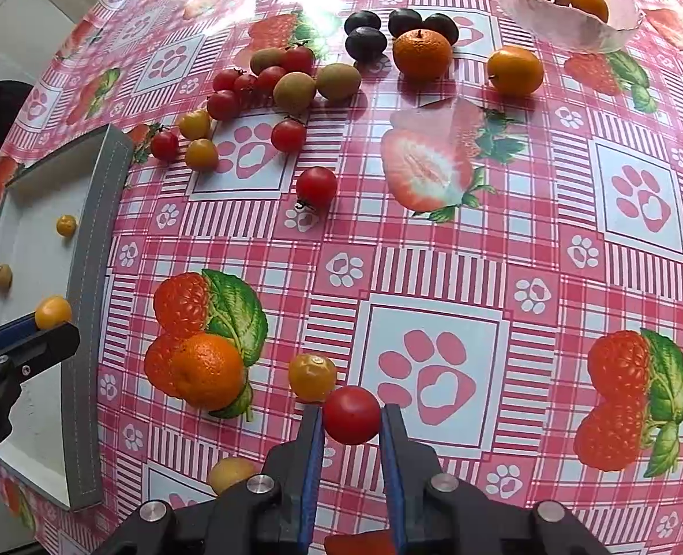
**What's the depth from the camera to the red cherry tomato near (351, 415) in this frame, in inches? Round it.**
4

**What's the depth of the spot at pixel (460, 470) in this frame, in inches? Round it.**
6

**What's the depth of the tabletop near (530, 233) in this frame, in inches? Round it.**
7

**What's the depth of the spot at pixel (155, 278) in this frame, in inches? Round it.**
8

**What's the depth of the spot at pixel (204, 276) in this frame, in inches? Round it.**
8

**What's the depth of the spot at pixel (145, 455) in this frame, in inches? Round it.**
7

